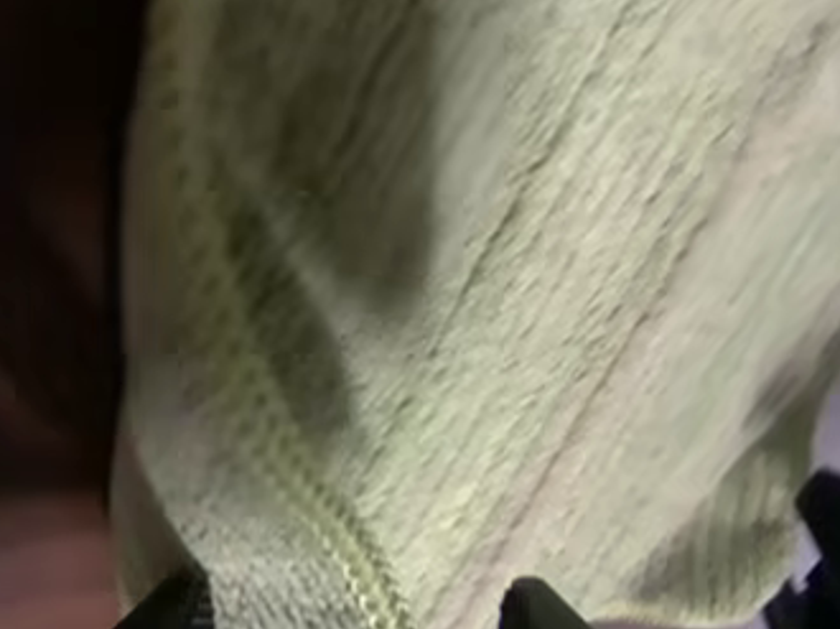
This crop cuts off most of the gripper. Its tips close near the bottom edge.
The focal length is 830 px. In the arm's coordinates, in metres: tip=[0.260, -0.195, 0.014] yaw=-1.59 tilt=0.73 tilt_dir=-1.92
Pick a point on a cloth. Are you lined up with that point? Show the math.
Cloth: at (581, 115)
Going straight down, the gripper lands at: (290, 564)
Offset right in the image ≈ 0.065 m
Offset up in the image ≈ 0.035 m
Image right, in the arm's axes = (cos(yaw), sin(yaw)) = (cos(-1.59), sin(-1.59)) = (-0.019, -1.000)
Image up, in the arm's axes = (-sin(yaw), cos(yaw)) = (1.000, -0.019)
Move = offset right × image right + offset up × image up = 0.065 × (-0.019, -1.000) + 0.035 × (1.000, -0.019) = (0.034, -0.066) m
New position = tip + move = (0.260, -0.195) + (0.034, -0.066) = (0.294, -0.261) m
Length of the move = √(0.034² + (-0.066)²) = 0.074 m
Lined up (within 0.02 m)? 0.074 ≥ 0.02, so no
